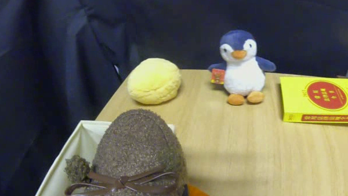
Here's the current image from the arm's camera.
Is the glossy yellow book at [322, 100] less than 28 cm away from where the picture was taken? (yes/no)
no

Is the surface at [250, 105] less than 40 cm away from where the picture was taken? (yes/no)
no

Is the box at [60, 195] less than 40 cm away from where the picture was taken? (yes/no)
yes

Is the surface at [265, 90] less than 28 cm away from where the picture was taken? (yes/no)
no

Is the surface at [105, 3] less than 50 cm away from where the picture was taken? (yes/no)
no

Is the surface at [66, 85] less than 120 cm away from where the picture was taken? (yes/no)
yes

